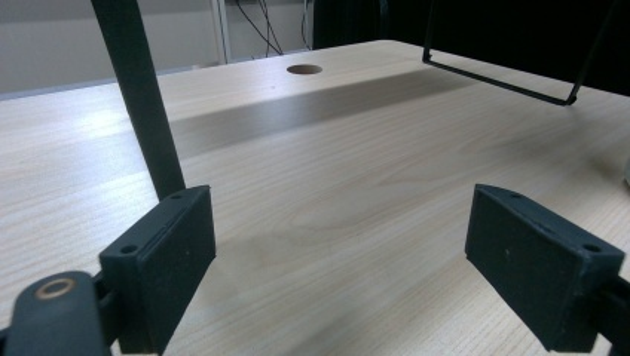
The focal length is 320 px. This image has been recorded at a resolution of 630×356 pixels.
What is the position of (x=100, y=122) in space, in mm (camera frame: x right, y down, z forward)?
(-251, -66, 374)

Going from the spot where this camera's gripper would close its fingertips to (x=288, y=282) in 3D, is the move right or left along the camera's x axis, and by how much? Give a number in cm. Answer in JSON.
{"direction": "left", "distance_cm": 2.5}

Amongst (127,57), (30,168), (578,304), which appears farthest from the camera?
(30,168)

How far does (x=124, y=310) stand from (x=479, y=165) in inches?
12.65

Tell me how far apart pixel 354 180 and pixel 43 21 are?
127.6 centimetres

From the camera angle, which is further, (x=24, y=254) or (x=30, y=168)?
(x=30, y=168)

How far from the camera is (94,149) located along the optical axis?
322 mm

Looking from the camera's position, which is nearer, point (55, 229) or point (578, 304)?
point (578, 304)

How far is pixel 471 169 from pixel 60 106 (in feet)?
1.62

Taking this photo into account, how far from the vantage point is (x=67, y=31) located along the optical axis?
1.07 m

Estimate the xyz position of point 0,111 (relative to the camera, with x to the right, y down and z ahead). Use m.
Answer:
(-0.382, -0.081, 0.390)

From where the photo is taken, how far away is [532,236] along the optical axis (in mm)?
73

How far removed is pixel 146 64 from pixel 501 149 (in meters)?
0.34

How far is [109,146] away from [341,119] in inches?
10.02

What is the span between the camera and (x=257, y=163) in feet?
1.00

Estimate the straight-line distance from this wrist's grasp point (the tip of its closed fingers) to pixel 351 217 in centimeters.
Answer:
13.5

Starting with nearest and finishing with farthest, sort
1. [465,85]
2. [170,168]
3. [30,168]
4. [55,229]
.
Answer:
[170,168] < [55,229] < [30,168] < [465,85]

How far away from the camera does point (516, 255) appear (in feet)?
0.26

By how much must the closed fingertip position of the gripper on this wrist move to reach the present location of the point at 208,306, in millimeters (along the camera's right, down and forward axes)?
(-69, 64, 66)

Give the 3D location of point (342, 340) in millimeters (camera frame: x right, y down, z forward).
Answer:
(14, 83, 165)

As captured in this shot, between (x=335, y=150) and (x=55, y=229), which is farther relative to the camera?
(x=335, y=150)

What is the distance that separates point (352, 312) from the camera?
0.587 feet

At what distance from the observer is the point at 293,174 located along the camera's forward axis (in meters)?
0.29

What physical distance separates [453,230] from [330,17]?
151.7 centimetres

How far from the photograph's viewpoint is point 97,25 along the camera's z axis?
1107 mm

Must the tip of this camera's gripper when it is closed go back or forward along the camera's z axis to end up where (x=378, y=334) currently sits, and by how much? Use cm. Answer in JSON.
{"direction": "forward", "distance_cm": 5.5}

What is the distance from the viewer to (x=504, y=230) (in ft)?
0.27
